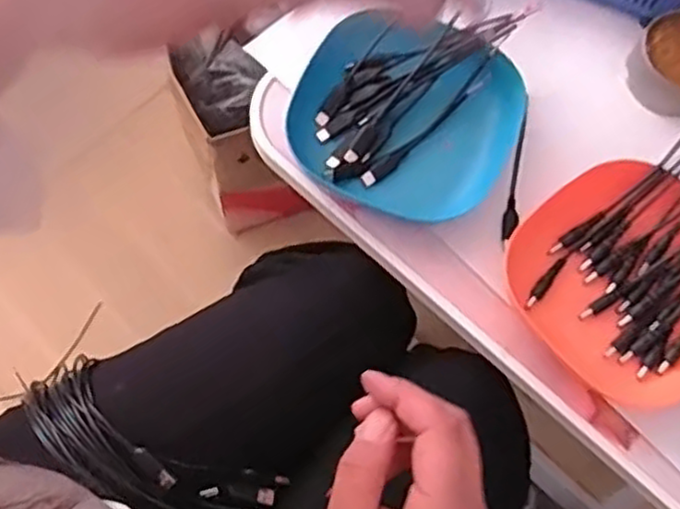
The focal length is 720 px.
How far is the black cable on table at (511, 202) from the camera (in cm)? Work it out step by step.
Opposite edges: (525, 107), (514, 233)
Physical span ≈ 8.3 cm
Span in pixels = √((525 − 514)² + (233 − 107)²) = 126 px
Depth = focal length × physical span ÷ span in pixels = 720 × 8.3 ÷ 126 = 47.4 cm
